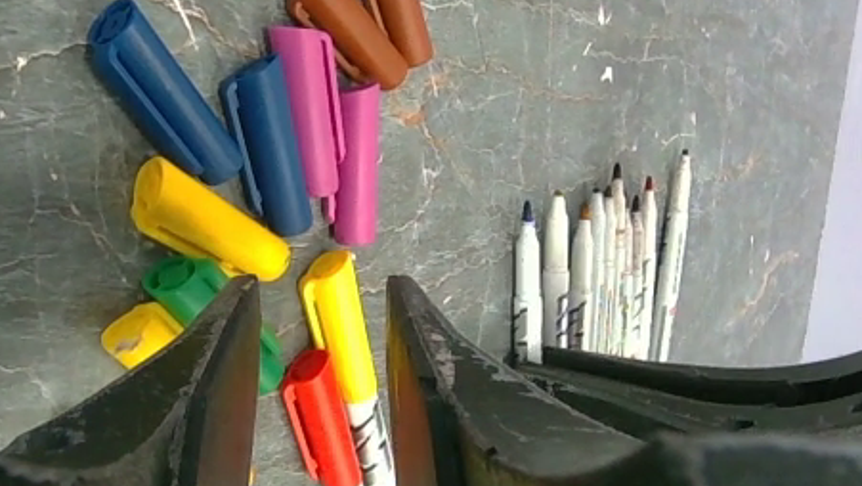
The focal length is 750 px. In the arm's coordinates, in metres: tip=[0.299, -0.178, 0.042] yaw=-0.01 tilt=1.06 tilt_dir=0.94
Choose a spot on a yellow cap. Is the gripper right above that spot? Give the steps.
Yellow cap: pixel (178, 211)
Going straight down, the gripper lands at: (218, 271)
Error right in the image ≈ -0.018 m
Error up in the image ≈ 0.016 m
Image right, in the arm's axes = (cos(yaw), sin(yaw)) = (cos(-0.01), sin(-0.01)) = (1.000, -0.010)
Image up, in the arm's axes = (-sin(yaw), cos(yaw)) = (0.010, 1.000)
Move = error right × image right + error up × image up = -0.018 × (1.000, -0.010) + 0.016 × (0.010, 1.000) = (-0.018, 0.016) m
Goal = tip + move = (0.299, -0.178) + (-0.018, 0.016) = (0.281, -0.162) m
Length of the move = √((-0.018)² + 0.016²) = 0.024 m
Lined up (within 0.02 m)? 0.024 ≥ 0.02, so no
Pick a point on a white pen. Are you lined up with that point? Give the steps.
White pen: pixel (679, 192)
Going straight down, the gripper lands at: (218, 271)
Error right in the image ≈ 0.281 m
Error up in the image ≈ 0.000 m
Image right, in the arm's axes = (cos(yaw), sin(yaw)) = (cos(-0.01), sin(-0.01)) = (1.000, -0.010)
Image up, in the arm's axes = (-sin(yaw), cos(yaw)) = (0.010, 1.000)
Move = error right × image right + error up × image up = 0.281 × (1.000, -0.010) + 0.000 × (0.010, 1.000) = (0.281, -0.003) m
Goal = tip + move = (0.299, -0.178) + (0.281, -0.003) = (0.580, -0.181) m
Length of the move = √(0.281² + (-0.003)²) = 0.281 m
Lined up (within 0.02 m)? 0.281 ≥ 0.02, so no
